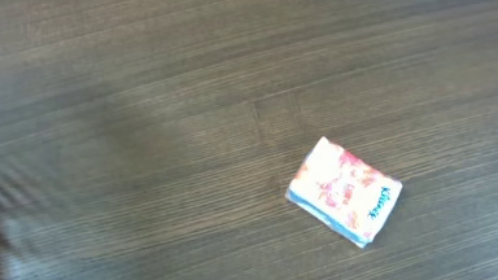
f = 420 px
The breadth of the small red-and-white tissue packet at <340, 188> is about 7.4 cm.
